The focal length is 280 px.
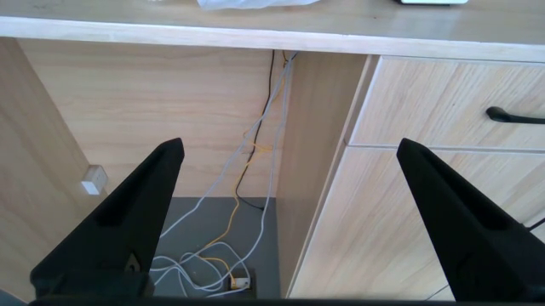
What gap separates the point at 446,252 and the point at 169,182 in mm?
106

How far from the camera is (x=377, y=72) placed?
302mm

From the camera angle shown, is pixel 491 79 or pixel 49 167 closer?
pixel 491 79

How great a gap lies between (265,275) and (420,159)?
1.02 metres

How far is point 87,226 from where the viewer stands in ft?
0.26

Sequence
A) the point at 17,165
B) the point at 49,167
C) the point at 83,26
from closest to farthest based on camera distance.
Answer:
the point at 83,26
the point at 17,165
the point at 49,167

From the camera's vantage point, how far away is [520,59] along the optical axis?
0.973 ft

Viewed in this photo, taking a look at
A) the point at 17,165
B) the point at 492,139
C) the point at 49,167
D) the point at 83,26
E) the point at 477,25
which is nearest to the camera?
the point at 83,26

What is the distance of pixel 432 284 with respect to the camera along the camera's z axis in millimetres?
853

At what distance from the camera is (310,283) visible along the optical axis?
0.77m

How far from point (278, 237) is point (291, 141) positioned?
1.470 ft

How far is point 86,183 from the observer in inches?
40.35

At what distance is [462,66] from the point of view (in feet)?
0.99

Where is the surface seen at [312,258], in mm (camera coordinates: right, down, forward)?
(94, 226, 647)

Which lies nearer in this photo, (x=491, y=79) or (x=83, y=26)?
(x=83, y=26)

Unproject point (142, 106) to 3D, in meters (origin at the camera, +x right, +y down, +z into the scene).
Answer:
(-0.415, -0.176, 0.892)

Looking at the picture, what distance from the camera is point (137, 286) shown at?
6.8 cm

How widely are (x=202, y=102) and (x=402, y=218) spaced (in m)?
0.65

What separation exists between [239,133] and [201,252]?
49.0 cm

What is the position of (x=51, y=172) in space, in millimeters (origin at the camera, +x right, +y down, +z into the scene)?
(-692, 35, 871)

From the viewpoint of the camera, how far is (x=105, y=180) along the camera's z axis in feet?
3.68

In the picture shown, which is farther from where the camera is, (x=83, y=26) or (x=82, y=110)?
(x=82, y=110)

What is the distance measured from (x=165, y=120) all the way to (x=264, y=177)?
17.32 inches
